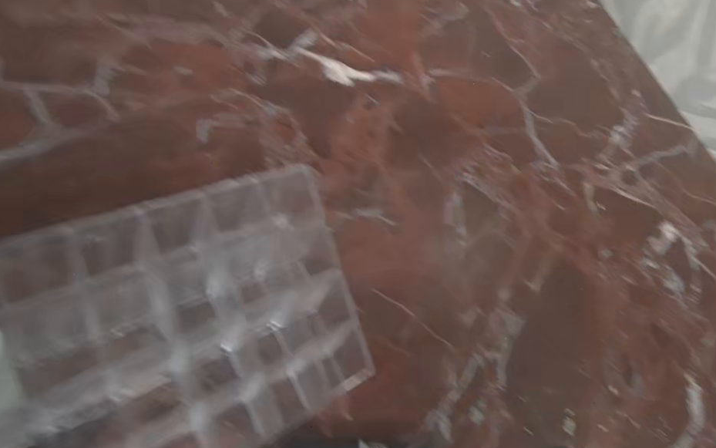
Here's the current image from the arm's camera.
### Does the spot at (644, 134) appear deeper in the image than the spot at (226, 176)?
Yes.

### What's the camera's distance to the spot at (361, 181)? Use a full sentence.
The spot at (361, 181) has a depth from the camera of 37.5 centimetres.

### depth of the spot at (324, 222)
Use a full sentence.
From the viewpoint of this photo, the spot at (324, 222) is 34.4 centimetres away.

